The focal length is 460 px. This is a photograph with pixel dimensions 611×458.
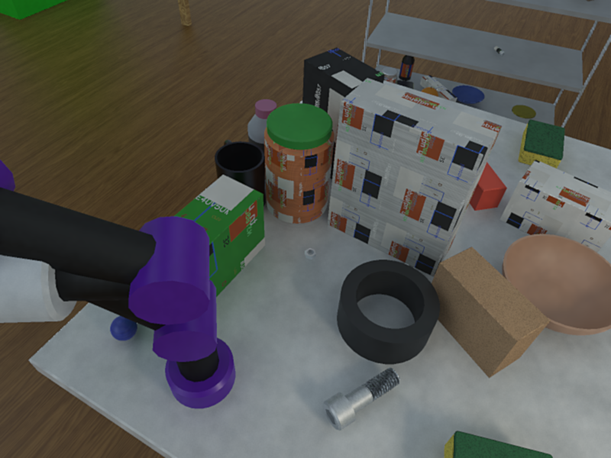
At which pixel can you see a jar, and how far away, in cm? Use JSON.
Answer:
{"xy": [298, 162], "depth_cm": 55.6}

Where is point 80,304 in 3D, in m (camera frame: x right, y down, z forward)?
(-0.694, 0.235, 1.414)

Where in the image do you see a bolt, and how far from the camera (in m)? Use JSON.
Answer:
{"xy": [358, 398], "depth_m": 0.454}

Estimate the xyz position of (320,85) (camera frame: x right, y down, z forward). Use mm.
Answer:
(20, -195, 625)

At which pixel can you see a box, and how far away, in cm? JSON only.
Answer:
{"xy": [560, 207], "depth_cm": 59.4}

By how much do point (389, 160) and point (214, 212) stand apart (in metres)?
0.205

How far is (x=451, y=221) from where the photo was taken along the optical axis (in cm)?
51.6

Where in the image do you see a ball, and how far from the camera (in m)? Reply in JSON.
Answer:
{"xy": [123, 328], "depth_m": 0.495}

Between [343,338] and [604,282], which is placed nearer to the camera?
[343,338]

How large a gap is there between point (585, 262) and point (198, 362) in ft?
1.596

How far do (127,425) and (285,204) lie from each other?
0.316m

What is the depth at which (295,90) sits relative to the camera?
7.530 feet

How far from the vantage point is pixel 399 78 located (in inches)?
76.61

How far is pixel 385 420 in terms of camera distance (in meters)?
0.465

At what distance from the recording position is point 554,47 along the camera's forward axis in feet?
5.567

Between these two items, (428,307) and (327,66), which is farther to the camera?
(327,66)

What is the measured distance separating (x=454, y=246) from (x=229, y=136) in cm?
155.5

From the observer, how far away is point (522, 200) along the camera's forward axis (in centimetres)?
62.3

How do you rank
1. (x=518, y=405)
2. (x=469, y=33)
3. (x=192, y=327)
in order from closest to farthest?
(x=192, y=327)
(x=518, y=405)
(x=469, y=33)

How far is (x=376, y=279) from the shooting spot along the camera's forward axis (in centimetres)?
54.4

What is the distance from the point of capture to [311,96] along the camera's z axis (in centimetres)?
65.1
